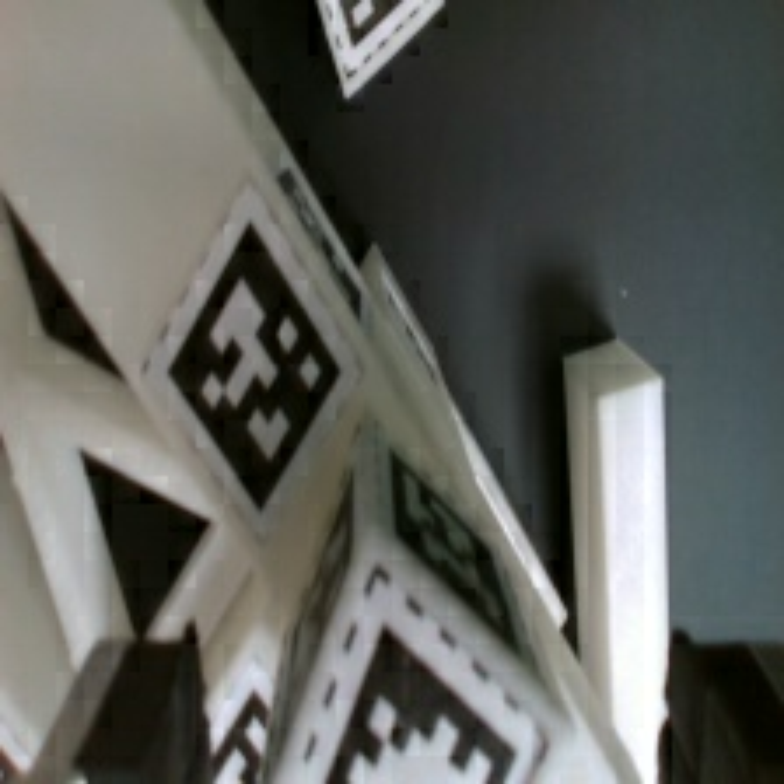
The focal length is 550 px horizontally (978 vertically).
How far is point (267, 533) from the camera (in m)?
0.096
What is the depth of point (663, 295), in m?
0.202
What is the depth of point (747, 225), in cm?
20.1
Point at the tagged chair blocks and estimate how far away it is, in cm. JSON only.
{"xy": [264, 351], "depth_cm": 9.2}
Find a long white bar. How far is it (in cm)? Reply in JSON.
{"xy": [617, 526], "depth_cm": 17.9}
